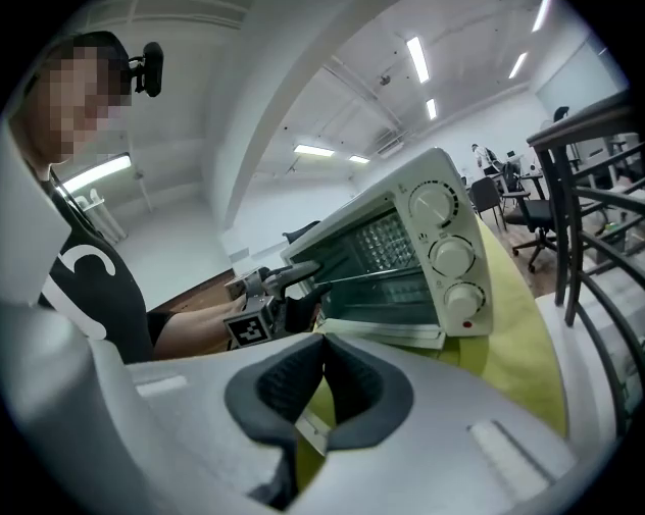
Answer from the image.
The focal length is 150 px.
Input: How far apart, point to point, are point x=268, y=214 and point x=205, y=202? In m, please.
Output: About 1.406 meters.
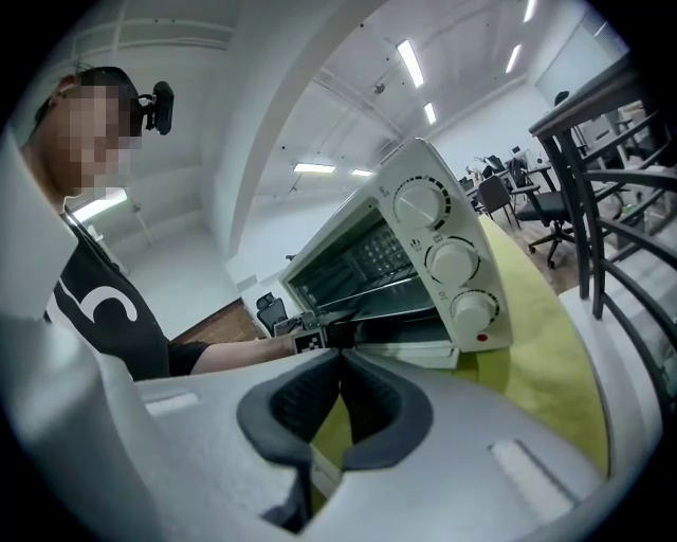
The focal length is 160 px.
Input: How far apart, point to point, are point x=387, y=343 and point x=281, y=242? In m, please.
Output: About 3.613 meters.
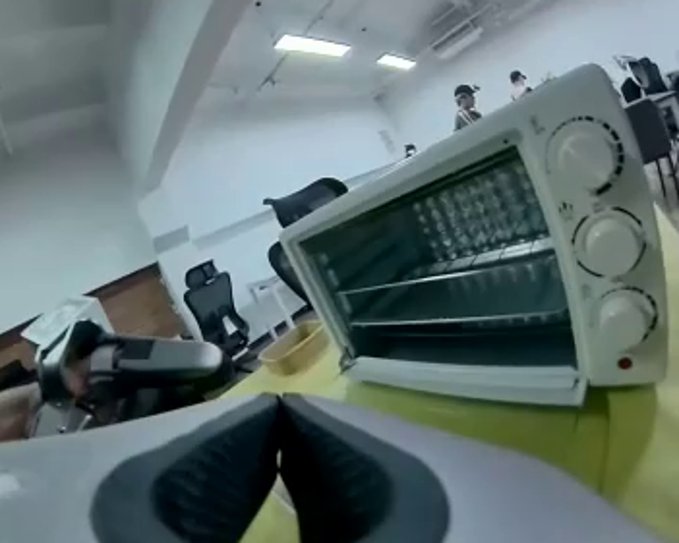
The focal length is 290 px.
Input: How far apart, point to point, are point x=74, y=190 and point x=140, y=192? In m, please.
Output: About 0.702 meters.
